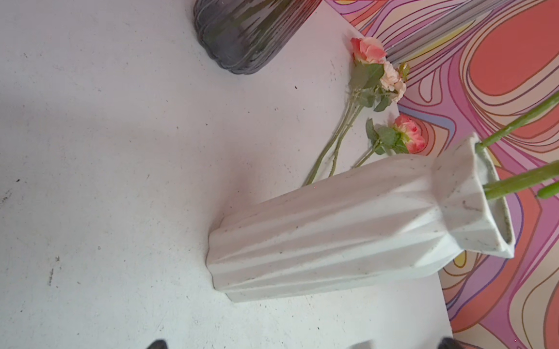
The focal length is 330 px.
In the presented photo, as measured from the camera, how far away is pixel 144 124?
1.005 ft

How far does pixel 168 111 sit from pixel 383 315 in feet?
1.377

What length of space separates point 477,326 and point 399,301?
0.978 feet

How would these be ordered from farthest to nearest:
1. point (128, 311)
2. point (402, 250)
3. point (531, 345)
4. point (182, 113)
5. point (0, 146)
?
point (531, 345) > point (182, 113) > point (128, 311) > point (0, 146) > point (402, 250)

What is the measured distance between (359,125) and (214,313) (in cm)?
44.9

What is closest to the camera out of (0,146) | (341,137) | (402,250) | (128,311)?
(402,250)

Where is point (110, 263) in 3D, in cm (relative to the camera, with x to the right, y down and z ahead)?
(-12.5, 6.2, 25.4)

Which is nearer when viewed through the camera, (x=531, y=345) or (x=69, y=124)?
(x=69, y=124)

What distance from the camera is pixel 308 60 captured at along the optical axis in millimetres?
556

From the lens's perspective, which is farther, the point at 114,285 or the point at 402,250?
the point at 114,285

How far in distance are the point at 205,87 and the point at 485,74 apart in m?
0.705

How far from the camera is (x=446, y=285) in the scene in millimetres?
753

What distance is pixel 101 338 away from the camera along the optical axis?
0.779 feet

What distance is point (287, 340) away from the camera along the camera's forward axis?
35.3 centimetres

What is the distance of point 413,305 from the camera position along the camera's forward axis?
0.587 meters

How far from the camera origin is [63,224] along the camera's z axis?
24.0 cm

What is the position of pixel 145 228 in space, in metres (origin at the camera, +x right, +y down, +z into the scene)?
(-0.110, 0.042, 0.280)

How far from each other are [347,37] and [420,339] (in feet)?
1.939

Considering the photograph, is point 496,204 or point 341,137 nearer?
point 496,204

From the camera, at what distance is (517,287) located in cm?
65.2

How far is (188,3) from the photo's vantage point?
1.279ft

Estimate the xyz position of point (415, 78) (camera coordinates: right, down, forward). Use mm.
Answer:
(381, -250, 878)

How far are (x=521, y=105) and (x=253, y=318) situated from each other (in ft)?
2.389
